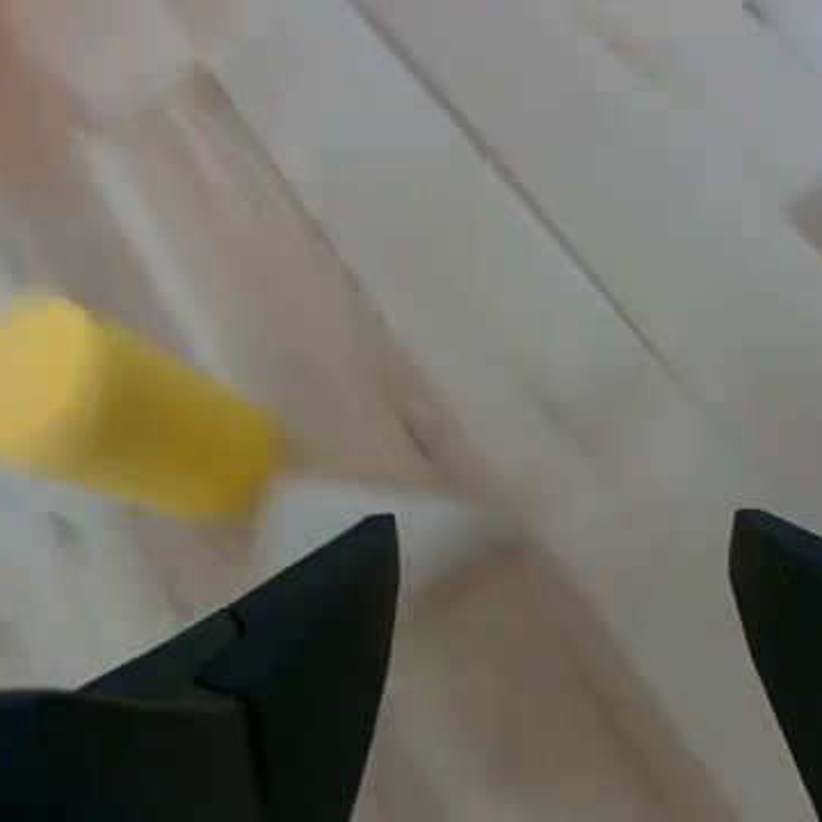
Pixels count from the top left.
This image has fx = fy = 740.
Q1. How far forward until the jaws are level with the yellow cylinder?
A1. 1.5 cm from the fingertips.

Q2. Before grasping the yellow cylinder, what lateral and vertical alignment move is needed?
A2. About 7.6 cm left and 1.7 cm up.

